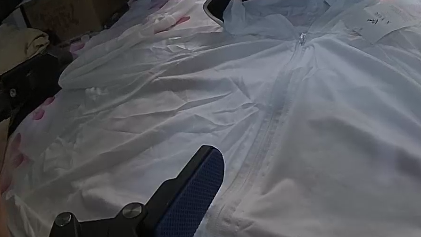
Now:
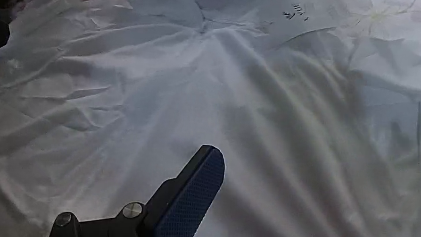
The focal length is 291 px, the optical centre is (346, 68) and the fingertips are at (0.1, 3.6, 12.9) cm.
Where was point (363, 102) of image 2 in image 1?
out of view
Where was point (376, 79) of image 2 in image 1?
out of view
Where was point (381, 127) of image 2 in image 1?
out of view
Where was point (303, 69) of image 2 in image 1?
[398, 57]
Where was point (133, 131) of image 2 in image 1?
[270, 121]
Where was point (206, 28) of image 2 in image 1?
[304, 39]
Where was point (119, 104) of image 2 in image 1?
[249, 102]
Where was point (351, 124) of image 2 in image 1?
out of view
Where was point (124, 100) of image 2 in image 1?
[253, 99]
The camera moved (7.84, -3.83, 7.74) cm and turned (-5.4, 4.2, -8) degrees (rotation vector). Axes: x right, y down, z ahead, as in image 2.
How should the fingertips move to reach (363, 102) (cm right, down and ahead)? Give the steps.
Same point in image 1: out of view, so can't triangulate
Estimated depth ≈ 23.2 cm
Right of the camera = (x - centre x) × depth / focal length = (363 - 346) × 23.2 / 291 = 1.4 cm
Down from the camera = (y - centre y) × depth / focal length = (102 - 68) × 23.2 / 291 = 2.7 cm
Offset = (right, down, depth) - fingertips = (1.4, 2.7, 23.2) - (0.1, 3.6, 12.9) = (1.3, -0.9, 10.3) cm
If I closed now, would that point be between the fingertips? no
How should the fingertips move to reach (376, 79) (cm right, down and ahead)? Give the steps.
Same point in image 1: out of view, so can't triangulate
Estimated depth ≈ 24.2 cm
Right of the camera = (x - centre x) × depth / focal length = (376 - 346) × 24.2 / 291 = 2.5 cm
Down from the camera = (y - centre y) × depth / focal length = (79 - 68) × 24.2 / 291 = 0.9 cm
Offset = (right, down, depth) - fingertips = (2.5, 0.9, 24.2) - (0.1, 3.6, 12.9) = (2.4, -2.7, 11.3) cm
If I closed now, would that point be between the fingertips? no
